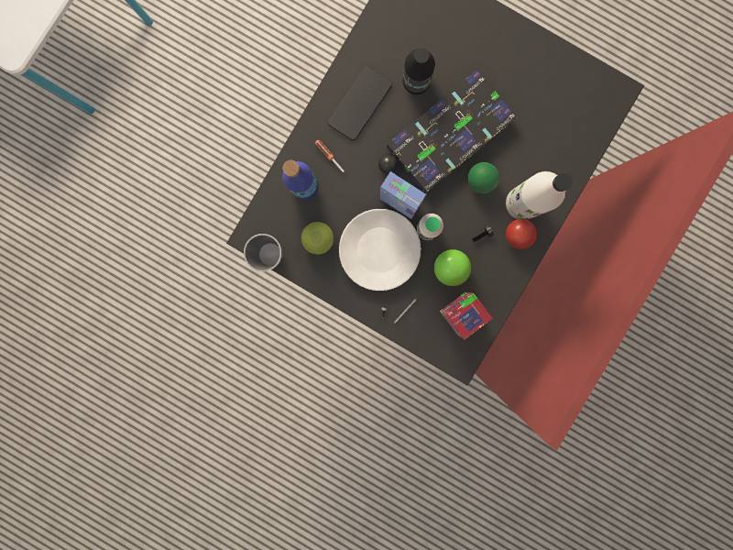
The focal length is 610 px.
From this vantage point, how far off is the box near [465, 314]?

1.25 meters.

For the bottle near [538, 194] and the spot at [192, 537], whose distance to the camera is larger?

The spot at [192, 537].

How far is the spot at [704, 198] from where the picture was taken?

1.23 meters.

